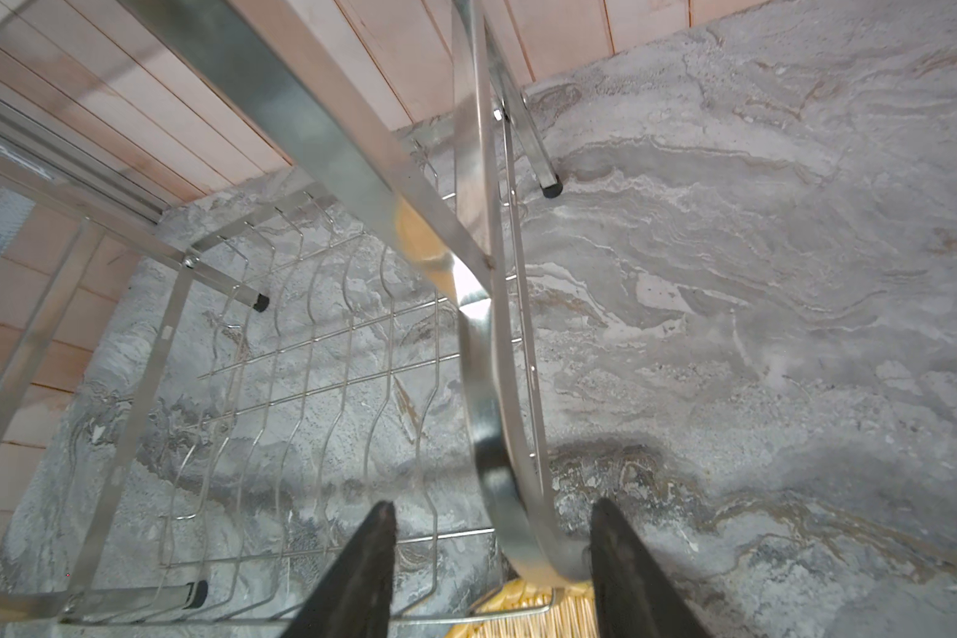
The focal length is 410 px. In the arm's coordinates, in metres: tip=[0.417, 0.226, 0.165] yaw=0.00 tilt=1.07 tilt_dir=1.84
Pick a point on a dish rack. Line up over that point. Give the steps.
Dish rack: pixel (345, 346)
Where the gripper would land: (504, 525)
Offset right in the image ≈ -0.200 m
Offset up in the image ≈ 0.135 m
Image right, in the arm's axes = (cos(yaw), sin(yaw)) = (cos(0.00), sin(0.00)) = (1.000, 0.000)
Image up, in the arm's axes = (-sin(yaw), cos(yaw)) = (0.000, 1.000)
Move = offset right × image right + offset up × image up = -0.200 × (1.000, 0.000) + 0.135 × (0.000, 1.000) = (-0.200, 0.135) m
New position = tip + move = (0.417, 0.226) + (-0.200, 0.135) = (0.217, 0.361) m
Length of the move = √((-0.200)² + 0.135²) = 0.241 m
Lined up before the move (within 0.02 m)? 0.241 ≥ 0.02, so no
